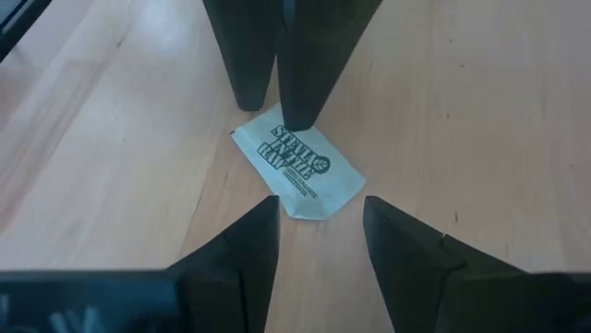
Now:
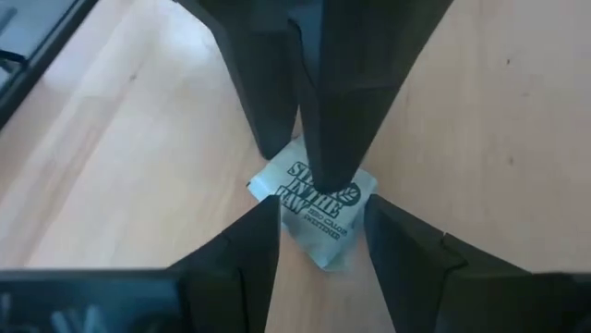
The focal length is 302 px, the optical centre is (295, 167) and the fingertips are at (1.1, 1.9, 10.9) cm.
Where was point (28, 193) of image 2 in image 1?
[11, 151]
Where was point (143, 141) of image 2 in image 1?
[129, 105]
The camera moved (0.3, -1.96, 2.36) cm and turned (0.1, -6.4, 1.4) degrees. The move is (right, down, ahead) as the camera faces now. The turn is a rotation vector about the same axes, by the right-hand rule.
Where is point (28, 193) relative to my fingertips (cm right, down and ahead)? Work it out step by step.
Match in image 1: (11, 151)
Lens distortion: small
Without the rotation = (11, 151) rotated by (-0.1, 6.4, -1.4) degrees = (68, 159)
Parallax in x = 68 − 28 = 40 px
Pixels from centre = 68 − 295 = -227 px
Depth = (focal length × move right − pixels from centre × move ahead) / parallax = (302 × 0.3 − (-227) × 2.36) / 40 = (90.6 − (-535.72)) / 40 = 626.32 / 40 = 15.7 cm
Right of the camera ≈ -14.1 cm
Down from the camera ≈ 1.4 cm
Offset = (right, down, depth) − fingertips = (-14.1, 1.4, 15.7) − (1.1, 1.9, 10.9) = (-15.2, -0.5, 4.8) cm
Between the fingers? no
